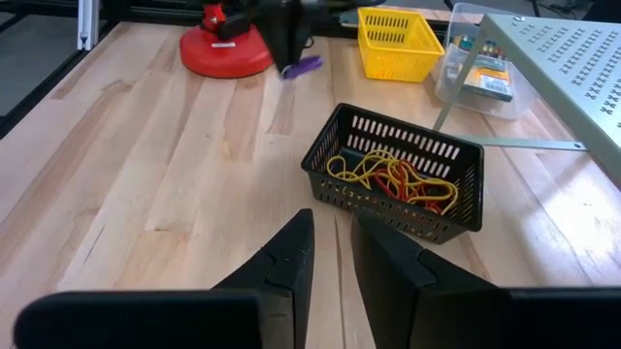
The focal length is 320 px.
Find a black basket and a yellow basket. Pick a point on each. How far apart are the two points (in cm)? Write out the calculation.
Black basket: at (359, 131), depth ≈ 35.2 cm
Yellow basket: at (410, 54), depth ≈ 44.6 cm
Offset across the image ≈ 15.0 cm
Depth offset = 44.6 − 35.2 = 9.4 cm
Distance = √(offset across the image² + depth offset²) = √(15.0² + 9.4²) = 17.7 cm
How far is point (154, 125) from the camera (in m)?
0.37
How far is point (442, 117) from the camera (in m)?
0.37
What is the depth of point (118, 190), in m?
0.31
